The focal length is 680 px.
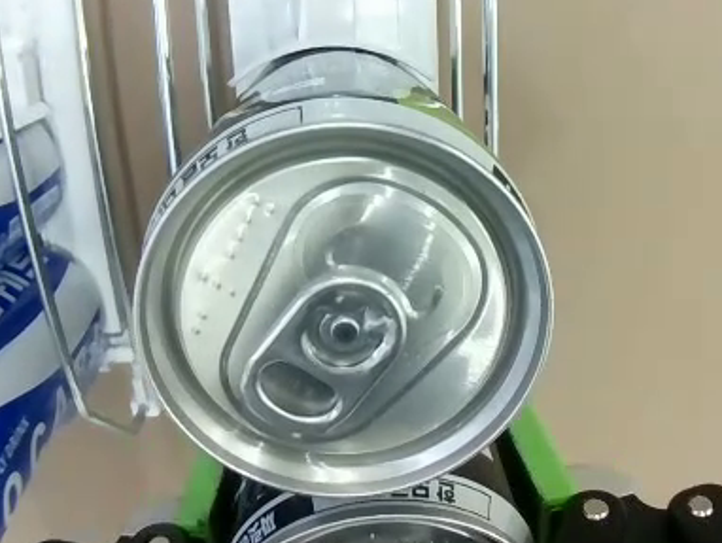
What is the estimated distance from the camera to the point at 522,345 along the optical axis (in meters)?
0.093

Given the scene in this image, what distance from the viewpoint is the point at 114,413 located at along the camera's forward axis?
0.865 ft

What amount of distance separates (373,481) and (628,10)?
0.612 ft

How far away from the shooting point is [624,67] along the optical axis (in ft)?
0.712

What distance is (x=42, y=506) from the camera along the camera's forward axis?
28.3cm

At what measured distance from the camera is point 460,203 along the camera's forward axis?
89 millimetres

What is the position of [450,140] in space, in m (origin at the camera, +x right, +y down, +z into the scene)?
(0.012, -0.017, 0.088)

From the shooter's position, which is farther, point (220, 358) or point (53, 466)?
point (53, 466)

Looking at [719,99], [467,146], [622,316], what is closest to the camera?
[467,146]

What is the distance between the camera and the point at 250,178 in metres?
0.088

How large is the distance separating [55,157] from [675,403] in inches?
10.46

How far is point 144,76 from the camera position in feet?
0.688

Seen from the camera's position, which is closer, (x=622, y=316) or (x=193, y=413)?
(x=193, y=413)

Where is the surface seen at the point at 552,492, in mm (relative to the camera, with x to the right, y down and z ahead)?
(33, 38, 110)

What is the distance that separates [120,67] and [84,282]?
75 mm

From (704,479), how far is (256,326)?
289 millimetres

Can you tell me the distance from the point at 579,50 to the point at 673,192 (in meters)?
0.066

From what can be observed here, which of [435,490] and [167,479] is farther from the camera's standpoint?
[167,479]

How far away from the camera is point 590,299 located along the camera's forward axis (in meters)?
0.252

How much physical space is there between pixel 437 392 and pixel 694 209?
0.622 ft

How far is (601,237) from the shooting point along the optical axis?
0.792 feet

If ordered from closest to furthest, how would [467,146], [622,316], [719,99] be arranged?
1. [467,146]
2. [719,99]
3. [622,316]

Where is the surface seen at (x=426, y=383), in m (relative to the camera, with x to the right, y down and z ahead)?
(0.009, 0.016, 0.094)
